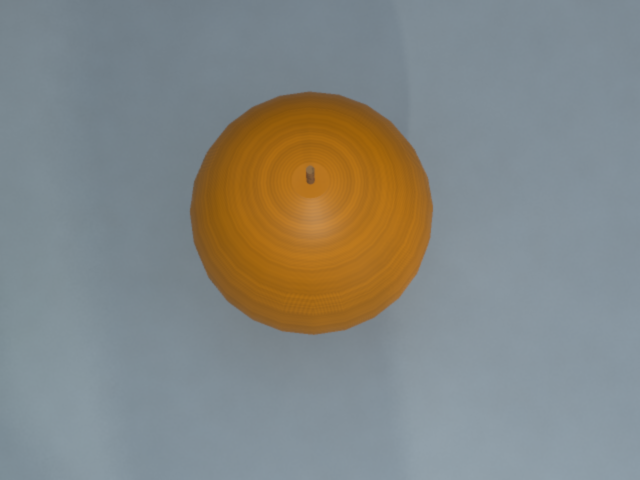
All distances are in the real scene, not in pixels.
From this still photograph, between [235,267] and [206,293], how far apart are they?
5.8cm

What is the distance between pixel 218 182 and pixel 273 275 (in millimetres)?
33

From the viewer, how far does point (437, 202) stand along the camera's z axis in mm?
476

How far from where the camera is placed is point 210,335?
465mm

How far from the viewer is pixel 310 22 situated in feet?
1.620

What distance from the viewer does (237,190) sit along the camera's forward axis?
40.9 centimetres

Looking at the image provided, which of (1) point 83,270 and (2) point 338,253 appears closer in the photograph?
(2) point 338,253

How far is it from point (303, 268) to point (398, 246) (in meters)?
0.030

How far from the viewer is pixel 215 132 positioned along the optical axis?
0.483 meters

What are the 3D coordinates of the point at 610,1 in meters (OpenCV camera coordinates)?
(0.105, -0.086, 0.496)

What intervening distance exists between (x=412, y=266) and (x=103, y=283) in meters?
0.113

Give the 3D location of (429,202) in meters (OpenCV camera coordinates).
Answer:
(0.034, -0.012, 0.428)

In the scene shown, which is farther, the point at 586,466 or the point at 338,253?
the point at 586,466

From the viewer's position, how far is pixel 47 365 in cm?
46.2

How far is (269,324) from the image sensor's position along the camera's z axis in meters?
0.431

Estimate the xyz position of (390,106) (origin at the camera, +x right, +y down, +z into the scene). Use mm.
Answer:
(25, -47, 486)

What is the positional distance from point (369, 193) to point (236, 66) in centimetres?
10.6

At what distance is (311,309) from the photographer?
16.29 inches

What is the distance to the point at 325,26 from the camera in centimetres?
49.3

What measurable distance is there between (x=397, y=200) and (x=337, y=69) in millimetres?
94
